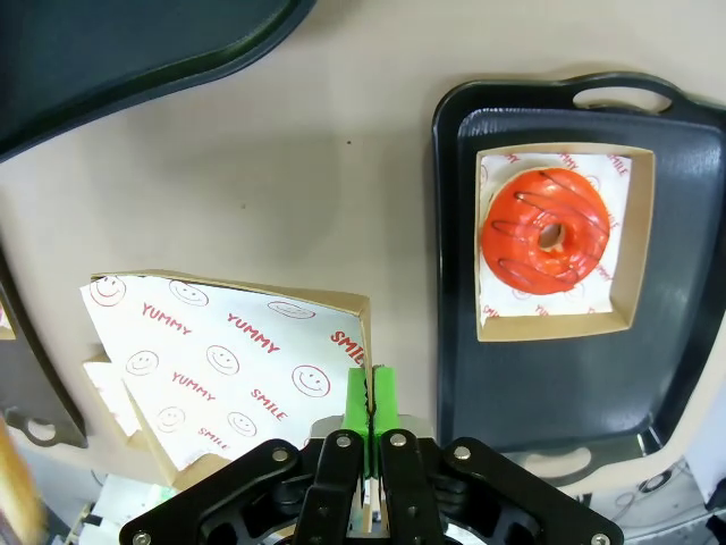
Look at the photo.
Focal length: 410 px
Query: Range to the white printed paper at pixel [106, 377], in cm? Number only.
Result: 39.4
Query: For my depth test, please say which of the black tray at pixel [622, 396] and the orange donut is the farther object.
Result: black tray
